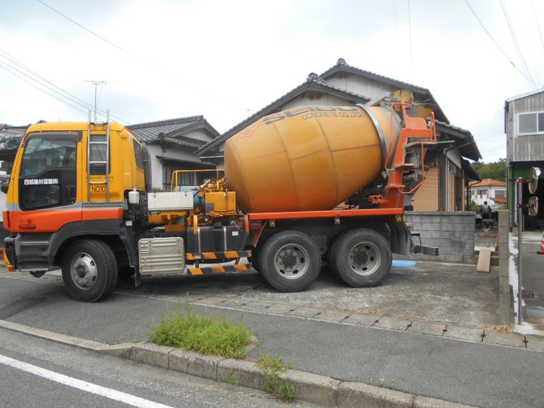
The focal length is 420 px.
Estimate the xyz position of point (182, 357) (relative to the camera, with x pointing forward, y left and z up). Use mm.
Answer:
(4141, 888, -1531)

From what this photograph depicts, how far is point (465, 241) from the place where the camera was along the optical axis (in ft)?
30.8

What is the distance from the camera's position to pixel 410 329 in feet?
15.9

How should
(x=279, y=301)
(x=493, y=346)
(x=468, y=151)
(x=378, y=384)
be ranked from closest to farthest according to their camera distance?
(x=378, y=384) < (x=493, y=346) < (x=279, y=301) < (x=468, y=151)

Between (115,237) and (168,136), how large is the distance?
9078 mm

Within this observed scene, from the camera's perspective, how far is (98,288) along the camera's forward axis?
6.48 meters

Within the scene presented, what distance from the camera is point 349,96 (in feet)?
41.4

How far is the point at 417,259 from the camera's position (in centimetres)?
1000

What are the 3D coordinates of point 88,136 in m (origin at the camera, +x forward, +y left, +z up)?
(6.58, 2.90, 1.07)

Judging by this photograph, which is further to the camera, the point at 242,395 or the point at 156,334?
the point at 156,334

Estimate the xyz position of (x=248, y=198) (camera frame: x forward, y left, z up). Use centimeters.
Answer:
(699, 40, 9)

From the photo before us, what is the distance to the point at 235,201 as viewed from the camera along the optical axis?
7.17 m

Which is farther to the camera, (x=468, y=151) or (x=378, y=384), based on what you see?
(x=468, y=151)

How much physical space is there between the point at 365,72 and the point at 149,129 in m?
9.09

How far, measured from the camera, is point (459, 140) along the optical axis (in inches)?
469

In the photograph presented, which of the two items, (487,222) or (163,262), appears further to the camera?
(487,222)

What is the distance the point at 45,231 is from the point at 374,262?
17.8 feet

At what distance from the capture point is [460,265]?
924cm

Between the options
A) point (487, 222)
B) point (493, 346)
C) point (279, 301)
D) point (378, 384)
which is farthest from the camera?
point (487, 222)

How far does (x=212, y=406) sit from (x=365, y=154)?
4941mm

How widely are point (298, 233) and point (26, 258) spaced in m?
4.32

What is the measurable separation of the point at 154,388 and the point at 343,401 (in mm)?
1696

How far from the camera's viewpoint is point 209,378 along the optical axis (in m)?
4.00
